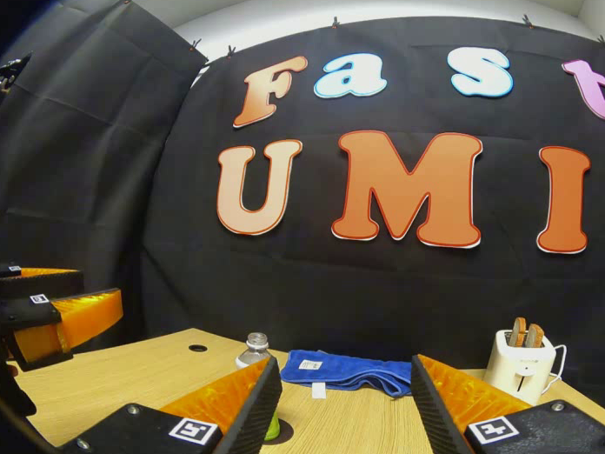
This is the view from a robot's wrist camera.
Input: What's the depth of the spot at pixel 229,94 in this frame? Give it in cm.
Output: 93.1 centimetres
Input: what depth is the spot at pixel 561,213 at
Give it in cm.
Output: 40.2 centimetres
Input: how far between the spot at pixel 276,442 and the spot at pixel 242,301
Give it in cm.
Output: 46.6 centimetres
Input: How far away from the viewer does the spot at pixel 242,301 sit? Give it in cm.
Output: 72.7 centimetres
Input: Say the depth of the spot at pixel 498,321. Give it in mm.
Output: 461 millimetres
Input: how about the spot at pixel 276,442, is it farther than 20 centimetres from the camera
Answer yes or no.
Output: Yes
